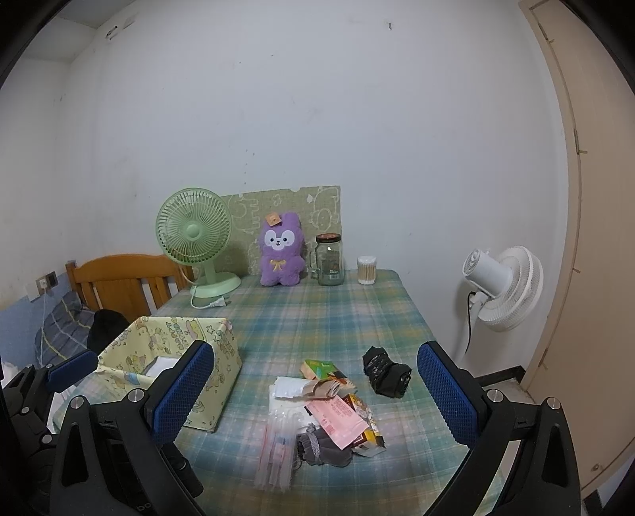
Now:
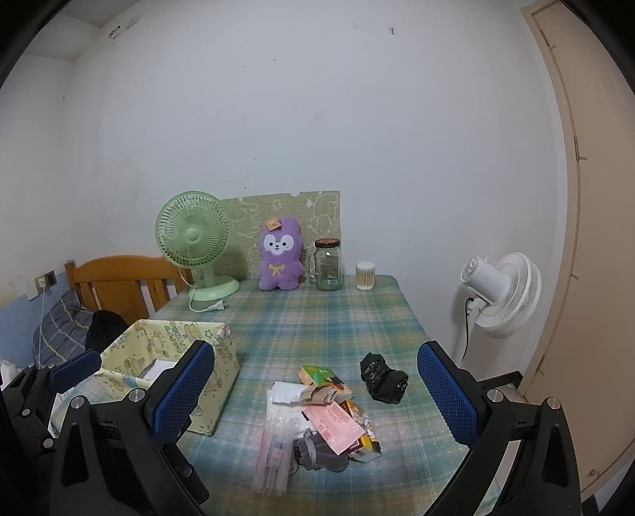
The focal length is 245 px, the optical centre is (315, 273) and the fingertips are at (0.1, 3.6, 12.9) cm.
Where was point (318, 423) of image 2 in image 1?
[321, 418]
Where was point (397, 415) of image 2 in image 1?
[401, 409]
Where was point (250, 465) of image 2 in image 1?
[252, 462]
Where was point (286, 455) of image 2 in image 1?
[289, 451]
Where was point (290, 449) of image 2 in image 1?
[293, 444]
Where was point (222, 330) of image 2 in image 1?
[223, 326]
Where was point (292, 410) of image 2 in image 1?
[295, 405]
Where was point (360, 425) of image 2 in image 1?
[364, 419]
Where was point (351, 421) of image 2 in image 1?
[355, 415]
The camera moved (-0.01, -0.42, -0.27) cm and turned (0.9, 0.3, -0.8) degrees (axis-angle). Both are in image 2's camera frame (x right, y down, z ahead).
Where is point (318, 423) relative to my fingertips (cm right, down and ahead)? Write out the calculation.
In image 1: (321, 418)
Lens distortion: too large to triangulate
Depth ≈ 24.6 cm
Right of the camera ≈ 0.3 cm
Down from the camera ≈ 17.5 cm
Offset = (right, down, depth) − fingertips = (0.3, 17.5, 24.6) − (0.1, 3.6, 12.9) = (0.2, 13.9, 11.7) cm
Is that point where the fingertips would close? no
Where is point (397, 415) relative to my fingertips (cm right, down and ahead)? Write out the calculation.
In image 1: (401, 409)
Lens distortion: too large to triangulate
Depth ≈ 28.7 cm
Right of the camera ≈ 11.5 cm
Down from the camera ≈ 19.9 cm
Offset = (right, down, depth) − fingertips = (11.5, 19.9, 28.7) − (0.1, 3.6, 12.9) = (11.4, 16.3, 15.8) cm
Is that point where the fingertips would close? no
